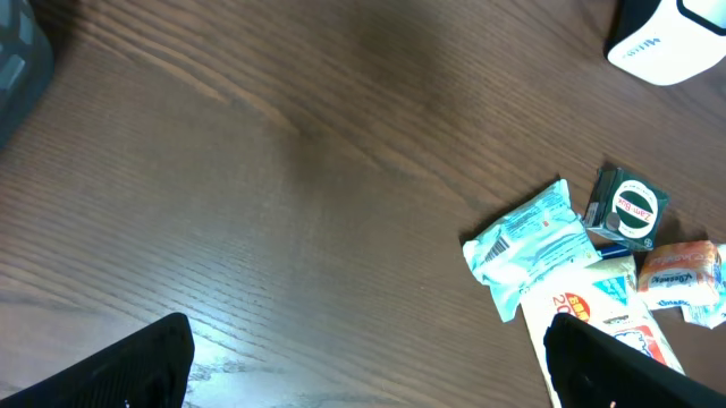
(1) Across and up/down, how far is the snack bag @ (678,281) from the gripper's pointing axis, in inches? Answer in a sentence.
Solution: The gripper should go 10.7 in right and 5.0 in down.
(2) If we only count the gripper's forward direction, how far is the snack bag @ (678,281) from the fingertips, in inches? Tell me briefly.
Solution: Still 7.3 in.
